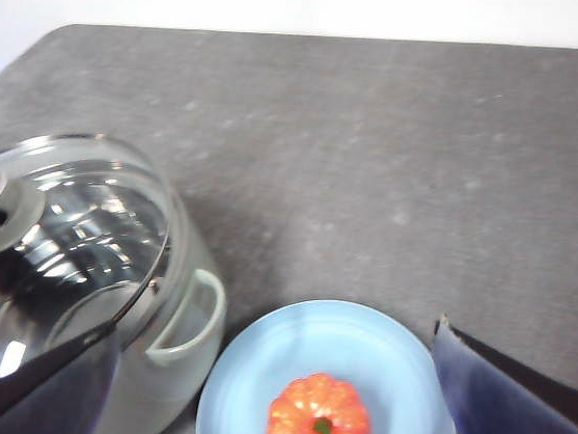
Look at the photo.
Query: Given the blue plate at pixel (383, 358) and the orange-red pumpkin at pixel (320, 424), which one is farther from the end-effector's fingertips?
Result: blue plate
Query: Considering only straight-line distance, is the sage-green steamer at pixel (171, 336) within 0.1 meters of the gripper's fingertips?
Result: No
